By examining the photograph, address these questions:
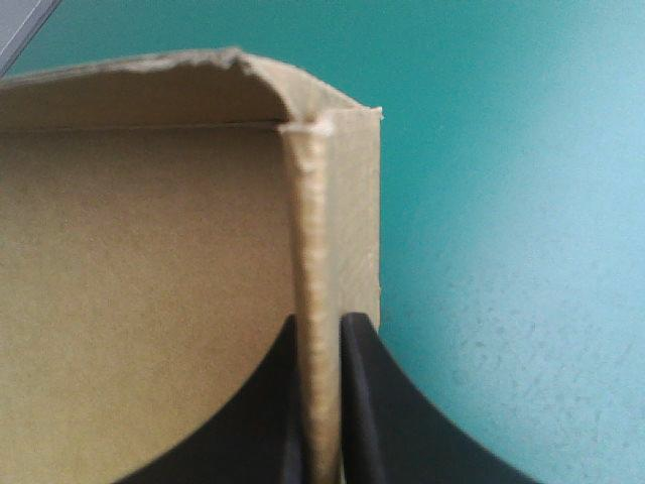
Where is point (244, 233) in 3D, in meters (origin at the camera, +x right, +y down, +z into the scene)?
(-0.024, 0.005, 0.158)

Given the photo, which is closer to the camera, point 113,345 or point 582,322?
point 113,345

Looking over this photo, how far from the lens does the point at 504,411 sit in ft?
0.972

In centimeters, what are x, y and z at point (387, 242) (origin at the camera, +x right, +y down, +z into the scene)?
(4.7, 1.7, 35.6)

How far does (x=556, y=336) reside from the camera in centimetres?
30.5

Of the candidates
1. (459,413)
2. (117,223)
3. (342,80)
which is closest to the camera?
(117,223)

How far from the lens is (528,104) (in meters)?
0.368

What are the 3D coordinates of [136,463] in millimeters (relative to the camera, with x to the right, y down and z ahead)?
(-64, 85, 175)

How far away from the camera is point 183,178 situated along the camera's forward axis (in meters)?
0.162

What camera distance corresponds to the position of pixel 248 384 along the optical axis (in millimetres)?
86

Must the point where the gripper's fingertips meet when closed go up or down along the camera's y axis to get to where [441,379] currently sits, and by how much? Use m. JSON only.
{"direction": "down", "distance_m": 0.069}

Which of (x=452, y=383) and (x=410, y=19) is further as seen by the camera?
(x=410, y=19)

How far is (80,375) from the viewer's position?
0.178 metres

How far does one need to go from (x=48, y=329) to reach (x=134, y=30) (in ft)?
1.386

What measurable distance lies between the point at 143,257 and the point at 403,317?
0.208 m

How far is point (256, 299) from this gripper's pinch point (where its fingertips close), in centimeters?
4.3

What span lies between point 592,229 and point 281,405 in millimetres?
304

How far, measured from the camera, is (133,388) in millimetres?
173

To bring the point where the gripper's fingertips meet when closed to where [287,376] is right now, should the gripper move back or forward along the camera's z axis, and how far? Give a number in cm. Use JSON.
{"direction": "back", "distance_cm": 3.4}

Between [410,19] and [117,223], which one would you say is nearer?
[117,223]

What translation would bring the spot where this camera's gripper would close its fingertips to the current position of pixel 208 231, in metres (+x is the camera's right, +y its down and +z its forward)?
(-0.038, -0.028, 0.039)

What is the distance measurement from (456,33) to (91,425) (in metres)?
0.372

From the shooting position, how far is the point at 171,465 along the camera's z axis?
0.061 metres

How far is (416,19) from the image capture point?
16.63 inches

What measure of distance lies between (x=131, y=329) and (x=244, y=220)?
57 millimetres

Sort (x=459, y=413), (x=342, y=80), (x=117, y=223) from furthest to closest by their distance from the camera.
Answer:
(x=342, y=80) → (x=459, y=413) → (x=117, y=223)

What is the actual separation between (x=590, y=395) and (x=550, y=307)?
5.4 cm
